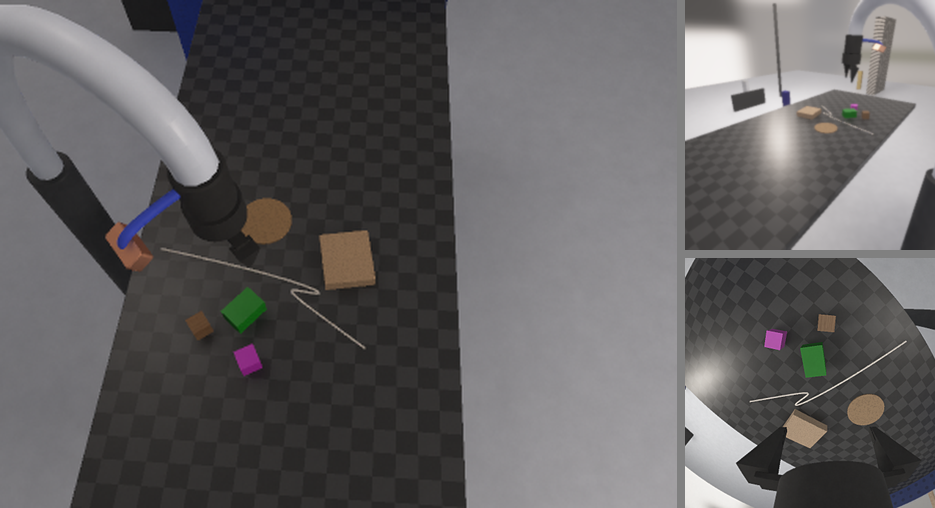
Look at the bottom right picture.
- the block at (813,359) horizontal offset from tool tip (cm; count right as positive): -2.3
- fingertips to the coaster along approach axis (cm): 18.8
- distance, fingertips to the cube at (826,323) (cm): 19.0
